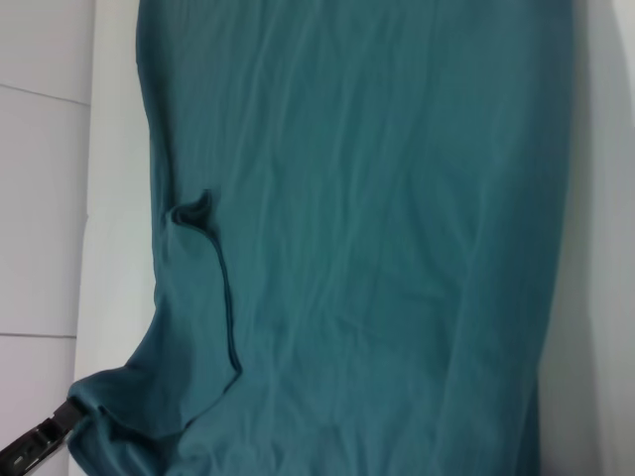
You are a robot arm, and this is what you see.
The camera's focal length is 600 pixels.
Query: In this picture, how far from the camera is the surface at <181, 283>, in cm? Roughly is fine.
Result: 49 centimeters
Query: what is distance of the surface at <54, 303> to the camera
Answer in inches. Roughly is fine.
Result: 36 inches
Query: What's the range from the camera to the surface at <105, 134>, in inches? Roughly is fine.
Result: 34 inches
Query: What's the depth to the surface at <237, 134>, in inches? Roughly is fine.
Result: 17 inches
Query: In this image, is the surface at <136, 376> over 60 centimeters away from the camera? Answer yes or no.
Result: No
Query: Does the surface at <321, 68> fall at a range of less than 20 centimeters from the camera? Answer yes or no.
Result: No
